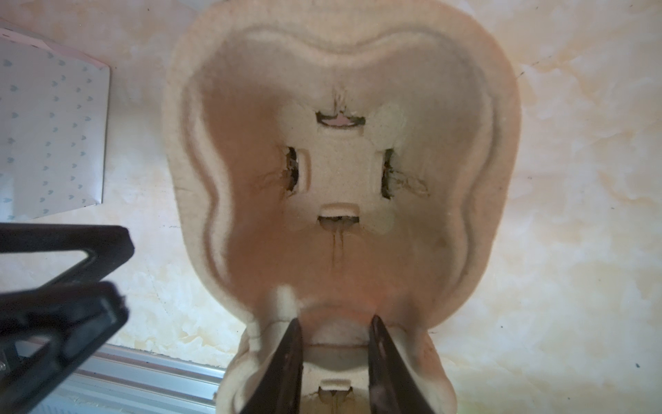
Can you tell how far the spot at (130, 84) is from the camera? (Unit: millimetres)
Estimated at 178 millimetres.

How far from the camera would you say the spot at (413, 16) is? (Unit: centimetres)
Depth: 6.1 centimetres.

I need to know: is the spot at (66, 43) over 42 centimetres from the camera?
no

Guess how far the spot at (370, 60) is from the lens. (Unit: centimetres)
7.0 centimetres or so.

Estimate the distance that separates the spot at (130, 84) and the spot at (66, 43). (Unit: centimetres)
6.0 centimetres or so.

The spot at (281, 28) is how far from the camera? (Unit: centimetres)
Close to 6.1 centimetres.

